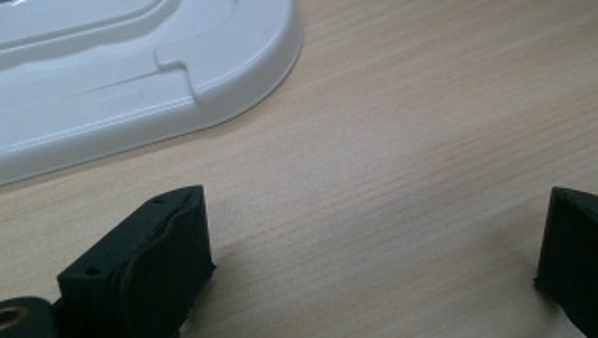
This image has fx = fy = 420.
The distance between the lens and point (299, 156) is 123mm.
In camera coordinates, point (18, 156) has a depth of 119mm.
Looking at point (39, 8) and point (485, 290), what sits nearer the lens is point (485, 290).
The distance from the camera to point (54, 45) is 137mm.
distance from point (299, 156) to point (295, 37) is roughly 41mm
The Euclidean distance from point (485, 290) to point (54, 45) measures 144mm.
